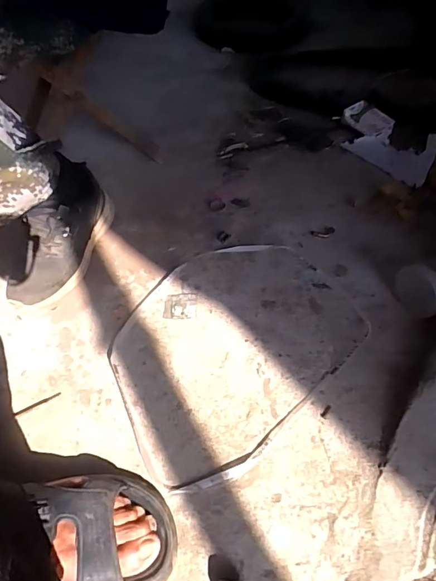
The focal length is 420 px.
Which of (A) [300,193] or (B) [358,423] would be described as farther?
(A) [300,193]

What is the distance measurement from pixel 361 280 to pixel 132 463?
0.446 meters

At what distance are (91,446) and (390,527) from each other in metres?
0.366

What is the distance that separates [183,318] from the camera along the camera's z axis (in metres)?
0.653

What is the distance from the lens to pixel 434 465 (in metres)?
0.500

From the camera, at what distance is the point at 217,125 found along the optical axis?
1011mm

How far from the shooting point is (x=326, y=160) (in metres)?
0.918

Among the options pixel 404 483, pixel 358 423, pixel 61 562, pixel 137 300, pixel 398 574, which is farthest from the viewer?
pixel 137 300

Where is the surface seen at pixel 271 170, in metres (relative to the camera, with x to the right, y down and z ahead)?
(0.114, -0.257, 0.898)

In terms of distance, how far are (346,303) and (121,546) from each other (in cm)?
45.4

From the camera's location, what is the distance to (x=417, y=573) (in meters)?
0.448

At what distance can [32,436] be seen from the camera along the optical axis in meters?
0.538

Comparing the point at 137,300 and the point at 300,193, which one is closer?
the point at 137,300

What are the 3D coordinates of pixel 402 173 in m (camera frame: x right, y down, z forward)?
(0.390, -0.247, 0.882)

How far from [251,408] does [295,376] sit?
0.081 metres

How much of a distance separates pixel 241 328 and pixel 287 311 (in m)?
0.079

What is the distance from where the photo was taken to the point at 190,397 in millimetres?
571

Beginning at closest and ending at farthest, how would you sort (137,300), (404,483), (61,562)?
(61,562) → (404,483) → (137,300)

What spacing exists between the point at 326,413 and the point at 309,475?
0.275 ft

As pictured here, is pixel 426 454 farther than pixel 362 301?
No

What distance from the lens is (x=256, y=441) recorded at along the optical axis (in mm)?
534

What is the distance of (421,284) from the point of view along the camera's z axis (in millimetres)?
627

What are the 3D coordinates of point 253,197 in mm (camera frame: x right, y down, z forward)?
(71, -186, 831)
